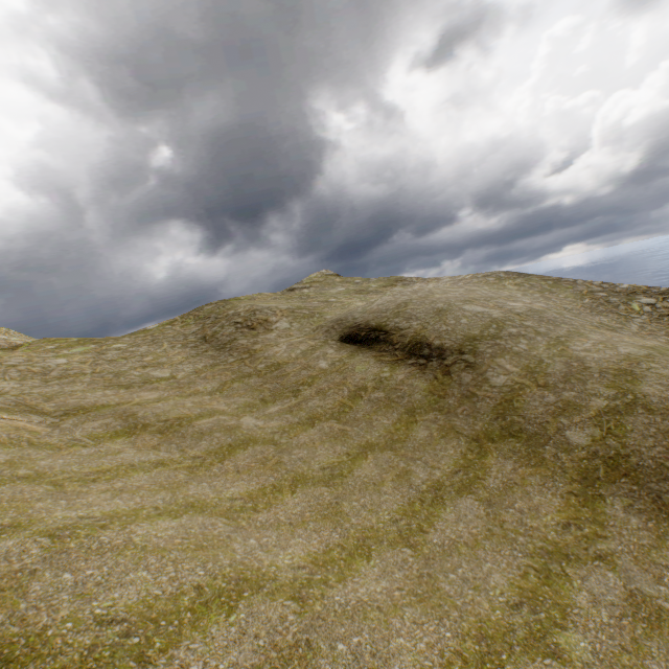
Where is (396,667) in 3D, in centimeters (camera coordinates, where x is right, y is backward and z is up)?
(100, -538, -535)

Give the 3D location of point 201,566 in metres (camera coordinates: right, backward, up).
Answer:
(-2.59, -6.49, -4.49)

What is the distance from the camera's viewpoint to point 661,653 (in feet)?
20.0

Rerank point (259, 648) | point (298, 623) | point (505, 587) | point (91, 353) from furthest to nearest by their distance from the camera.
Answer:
point (91, 353), point (505, 587), point (298, 623), point (259, 648)

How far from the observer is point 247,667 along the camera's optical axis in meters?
4.94

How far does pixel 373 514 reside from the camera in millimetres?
9281

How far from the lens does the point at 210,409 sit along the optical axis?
50.6 feet

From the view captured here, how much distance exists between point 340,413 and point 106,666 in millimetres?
11054

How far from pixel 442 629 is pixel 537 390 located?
10015 millimetres

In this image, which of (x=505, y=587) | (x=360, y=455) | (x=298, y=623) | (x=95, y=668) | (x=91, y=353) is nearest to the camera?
(x=95, y=668)

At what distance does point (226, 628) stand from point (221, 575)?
107cm

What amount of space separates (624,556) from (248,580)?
8.58m

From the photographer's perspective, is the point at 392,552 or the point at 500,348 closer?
the point at 392,552

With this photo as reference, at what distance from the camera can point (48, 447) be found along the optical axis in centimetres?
1111

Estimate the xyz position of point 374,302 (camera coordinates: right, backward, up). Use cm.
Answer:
(305, -2534, 242)

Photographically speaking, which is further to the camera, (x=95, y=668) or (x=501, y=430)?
(x=501, y=430)

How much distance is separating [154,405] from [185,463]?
5.37 meters

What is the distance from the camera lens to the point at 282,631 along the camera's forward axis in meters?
5.52

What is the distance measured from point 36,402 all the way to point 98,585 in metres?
12.8

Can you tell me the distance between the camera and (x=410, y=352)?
18391 mm

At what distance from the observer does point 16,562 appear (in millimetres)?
5680

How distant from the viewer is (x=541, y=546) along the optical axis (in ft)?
27.1

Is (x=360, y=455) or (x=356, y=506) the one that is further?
(x=360, y=455)
